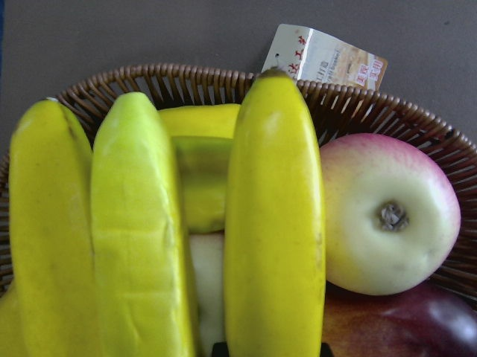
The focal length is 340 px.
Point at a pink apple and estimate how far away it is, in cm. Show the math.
Pixel: (393, 211)
Edges: (388, 137), (395, 292)
Apparent span = √((395 − 388)² + (292 − 137)²) = 155 px
True span ≈ 7.2 cm
Distance from the camera = focal length × true span / apparent span = 340 × 7.2 / 155 = 15.8 cm
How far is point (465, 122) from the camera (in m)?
0.22
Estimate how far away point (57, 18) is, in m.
0.23
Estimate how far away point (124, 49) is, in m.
0.23
